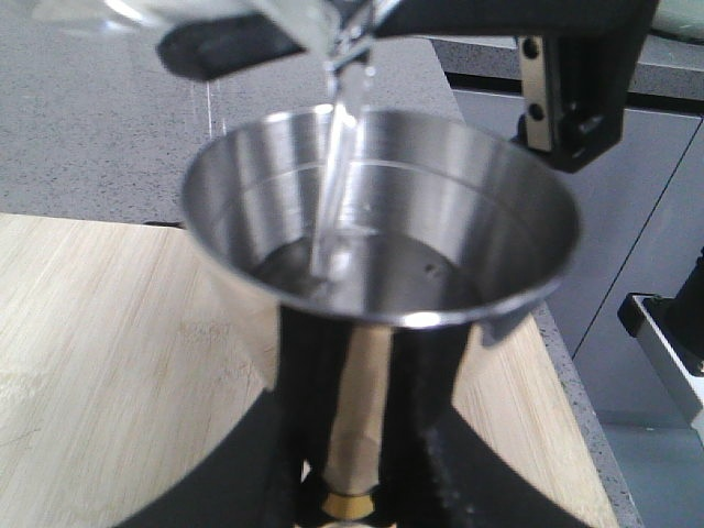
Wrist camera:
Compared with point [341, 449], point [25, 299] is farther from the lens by 157 millimetres.
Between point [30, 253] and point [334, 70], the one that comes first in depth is point [334, 70].
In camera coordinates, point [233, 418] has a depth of 197 millimetres.
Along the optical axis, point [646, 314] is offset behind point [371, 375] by 382 millimetres.
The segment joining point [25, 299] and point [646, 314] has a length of 435 millimetres.
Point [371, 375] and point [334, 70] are 42 millimetres apart.
